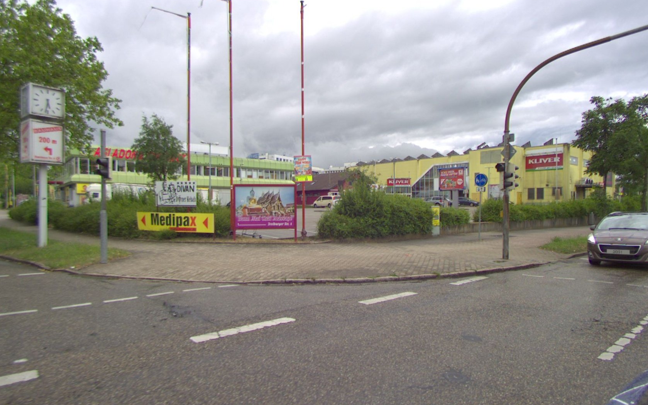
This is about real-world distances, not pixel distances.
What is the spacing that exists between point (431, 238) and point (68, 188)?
2064 inches

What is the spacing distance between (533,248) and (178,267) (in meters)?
12.7

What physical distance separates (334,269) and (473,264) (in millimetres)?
3921

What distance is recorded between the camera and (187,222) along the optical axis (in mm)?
14432

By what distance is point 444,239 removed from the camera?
1746cm

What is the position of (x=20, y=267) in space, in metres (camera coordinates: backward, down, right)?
(-10.06, 1.68, -8.12)

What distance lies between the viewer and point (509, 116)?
12.2 metres

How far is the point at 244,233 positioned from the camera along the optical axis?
51.3 feet

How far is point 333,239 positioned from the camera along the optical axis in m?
15.0

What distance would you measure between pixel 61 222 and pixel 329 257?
16092 mm

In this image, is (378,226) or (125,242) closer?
(125,242)

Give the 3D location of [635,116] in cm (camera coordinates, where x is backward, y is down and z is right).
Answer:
(-1810, -384, 1440)

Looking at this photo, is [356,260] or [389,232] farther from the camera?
[389,232]

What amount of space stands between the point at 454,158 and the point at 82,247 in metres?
75.9

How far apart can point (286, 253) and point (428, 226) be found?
9.01 meters

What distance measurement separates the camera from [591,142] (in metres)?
19.3

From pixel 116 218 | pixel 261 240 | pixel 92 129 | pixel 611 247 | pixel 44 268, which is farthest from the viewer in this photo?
pixel 92 129

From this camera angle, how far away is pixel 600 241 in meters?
11.3

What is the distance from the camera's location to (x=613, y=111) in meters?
19.1

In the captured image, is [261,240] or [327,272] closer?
[327,272]

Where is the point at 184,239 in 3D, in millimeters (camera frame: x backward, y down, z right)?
(-14396, 1350, -5290)

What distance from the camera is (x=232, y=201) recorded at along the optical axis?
14.6 meters

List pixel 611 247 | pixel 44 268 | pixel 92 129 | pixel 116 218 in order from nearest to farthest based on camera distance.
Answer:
pixel 44 268 < pixel 611 247 < pixel 116 218 < pixel 92 129
